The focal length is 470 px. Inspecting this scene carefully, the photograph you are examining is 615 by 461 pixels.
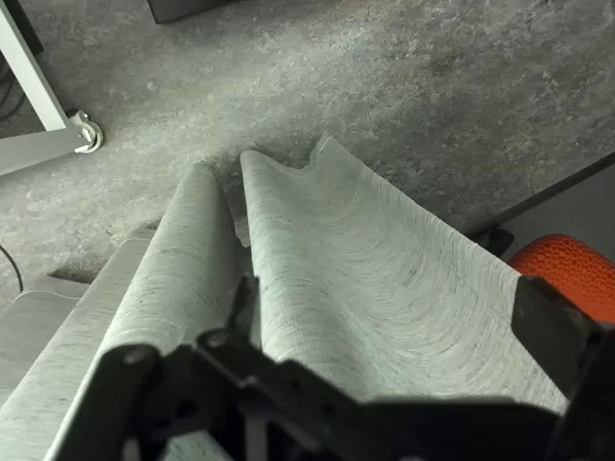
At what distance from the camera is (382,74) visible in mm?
1292

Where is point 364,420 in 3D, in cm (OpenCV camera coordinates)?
(1.0, 3.3, 8.2)

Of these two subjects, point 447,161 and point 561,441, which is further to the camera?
point 447,161

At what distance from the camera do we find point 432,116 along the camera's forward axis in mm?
1335

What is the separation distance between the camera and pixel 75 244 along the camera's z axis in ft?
4.35

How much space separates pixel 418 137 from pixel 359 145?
170 millimetres

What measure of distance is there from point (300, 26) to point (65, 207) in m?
0.81

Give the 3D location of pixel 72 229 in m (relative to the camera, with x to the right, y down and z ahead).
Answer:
(-0.666, -0.003, 1.314)

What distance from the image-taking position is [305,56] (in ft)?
4.13

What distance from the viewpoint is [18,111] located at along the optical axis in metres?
1.21

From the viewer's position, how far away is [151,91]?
123.8 cm

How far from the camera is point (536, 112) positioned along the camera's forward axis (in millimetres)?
1359

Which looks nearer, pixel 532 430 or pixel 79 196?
pixel 532 430

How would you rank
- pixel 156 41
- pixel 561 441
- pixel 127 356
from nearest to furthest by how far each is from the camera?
1. pixel 561 441
2. pixel 127 356
3. pixel 156 41

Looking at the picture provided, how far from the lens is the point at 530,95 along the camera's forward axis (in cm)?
134.6

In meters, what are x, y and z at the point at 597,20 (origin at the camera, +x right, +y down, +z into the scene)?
(0.797, -0.580, 1.317)

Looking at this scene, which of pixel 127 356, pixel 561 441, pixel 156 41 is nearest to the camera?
pixel 561 441

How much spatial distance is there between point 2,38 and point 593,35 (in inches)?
59.38

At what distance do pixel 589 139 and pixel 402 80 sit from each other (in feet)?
1.92

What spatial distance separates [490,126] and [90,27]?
1107mm

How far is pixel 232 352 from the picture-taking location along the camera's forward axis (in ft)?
0.36

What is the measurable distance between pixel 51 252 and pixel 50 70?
0.50m

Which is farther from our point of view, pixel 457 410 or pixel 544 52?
pixel 544 52
